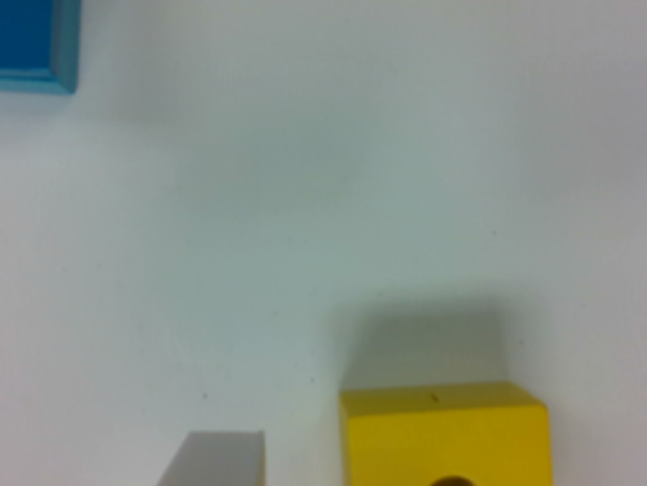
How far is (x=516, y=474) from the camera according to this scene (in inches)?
7.71

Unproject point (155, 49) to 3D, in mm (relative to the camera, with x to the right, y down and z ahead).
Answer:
(-48, -55, 220)

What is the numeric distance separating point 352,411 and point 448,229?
0.061 metres

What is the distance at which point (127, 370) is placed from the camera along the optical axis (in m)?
0.220

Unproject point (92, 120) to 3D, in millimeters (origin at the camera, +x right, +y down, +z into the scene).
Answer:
(-65, -35, 219)

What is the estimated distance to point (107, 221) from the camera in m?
0.219

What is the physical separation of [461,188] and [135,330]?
0.334 ft

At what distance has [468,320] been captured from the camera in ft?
0.739

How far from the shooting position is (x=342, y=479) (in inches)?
8.79

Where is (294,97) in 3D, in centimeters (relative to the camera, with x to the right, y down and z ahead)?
(-0.8, -4.2, 22.2)

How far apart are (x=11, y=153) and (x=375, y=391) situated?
123mm

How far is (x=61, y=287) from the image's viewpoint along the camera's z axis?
0.717 ft

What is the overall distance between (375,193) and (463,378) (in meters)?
0.059

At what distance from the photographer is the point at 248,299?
22.2cm

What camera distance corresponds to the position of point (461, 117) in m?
0.225

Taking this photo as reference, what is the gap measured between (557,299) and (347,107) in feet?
0.269

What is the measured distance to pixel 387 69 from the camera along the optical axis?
0.733 ft
